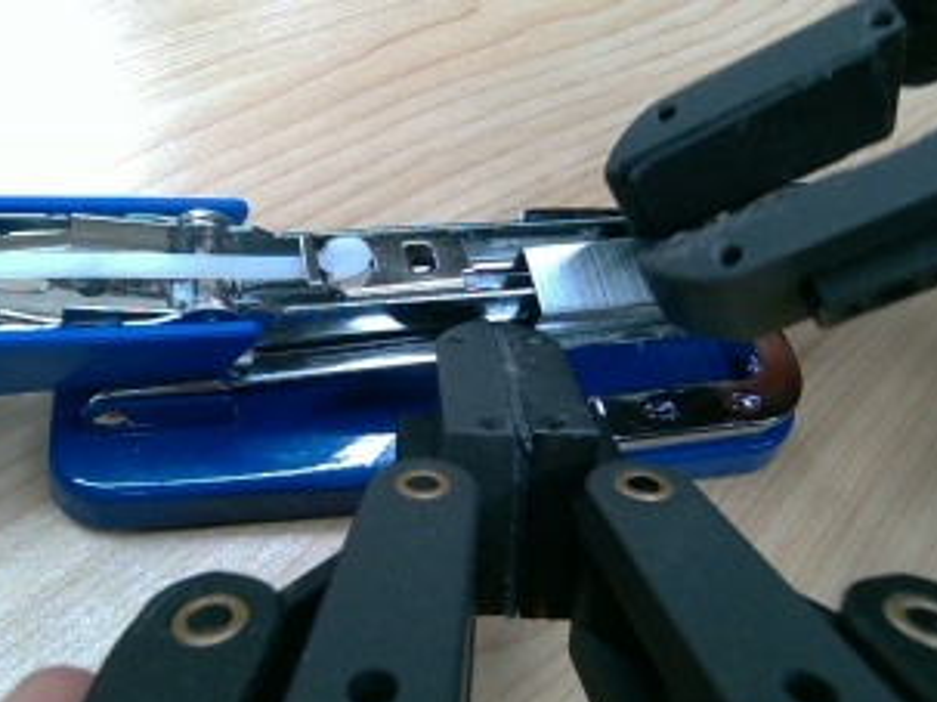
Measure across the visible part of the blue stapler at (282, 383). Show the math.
True span ≈ 4.3 cm
Edge pixels: (281, 517), (285, 233)
Span in the image = √((285 - 281)² + (517 - 233)²) = 284 px
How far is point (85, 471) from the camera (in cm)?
9.6
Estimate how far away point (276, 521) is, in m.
0.108
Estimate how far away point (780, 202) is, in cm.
8.4
